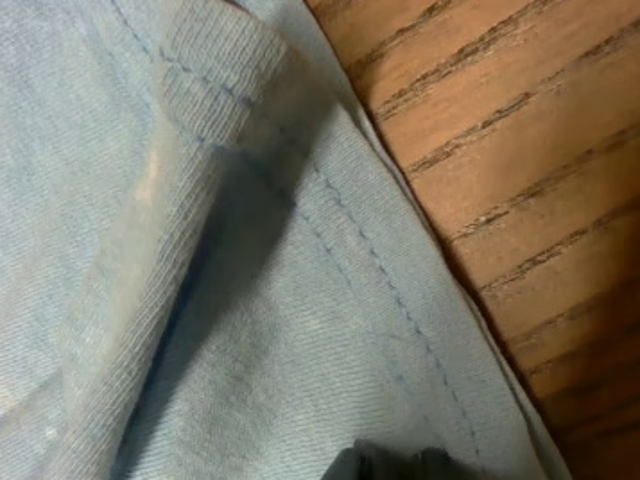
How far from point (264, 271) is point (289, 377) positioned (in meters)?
0.019

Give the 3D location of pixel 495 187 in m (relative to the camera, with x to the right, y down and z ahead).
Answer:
(0.027, -0.008, 0.086)

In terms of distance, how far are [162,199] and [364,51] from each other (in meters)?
0.042

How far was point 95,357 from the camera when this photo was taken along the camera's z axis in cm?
11.5

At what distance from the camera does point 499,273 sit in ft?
0.286

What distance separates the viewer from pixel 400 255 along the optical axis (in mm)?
91

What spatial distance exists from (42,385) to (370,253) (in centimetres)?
7.7

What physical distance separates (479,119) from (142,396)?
0.079m

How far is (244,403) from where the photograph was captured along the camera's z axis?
0.103 m

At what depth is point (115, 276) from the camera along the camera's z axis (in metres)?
0.112

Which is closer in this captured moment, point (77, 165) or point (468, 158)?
point (468, 158)

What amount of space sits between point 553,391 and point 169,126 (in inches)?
2.96

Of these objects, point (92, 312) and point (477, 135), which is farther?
point (92, 312)

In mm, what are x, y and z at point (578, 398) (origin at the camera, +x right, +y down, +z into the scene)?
(40, 24, 84)

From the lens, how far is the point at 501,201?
8.6 cm

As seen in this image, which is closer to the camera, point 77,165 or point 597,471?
point 597,471

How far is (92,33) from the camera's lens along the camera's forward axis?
4.37 inches

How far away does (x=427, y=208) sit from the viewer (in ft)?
0.297

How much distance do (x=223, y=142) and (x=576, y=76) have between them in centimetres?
5.4

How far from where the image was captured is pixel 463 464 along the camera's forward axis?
89 millimetres

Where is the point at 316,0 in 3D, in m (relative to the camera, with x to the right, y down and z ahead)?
(0.000, -0.038, 0.095)
